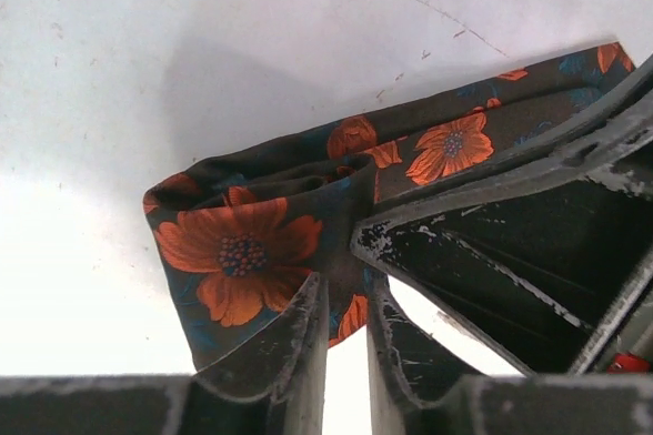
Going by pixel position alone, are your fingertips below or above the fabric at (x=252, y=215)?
below

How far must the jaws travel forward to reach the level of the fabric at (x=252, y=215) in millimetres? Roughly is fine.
13

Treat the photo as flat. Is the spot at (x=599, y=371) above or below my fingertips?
below

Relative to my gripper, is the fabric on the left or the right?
left

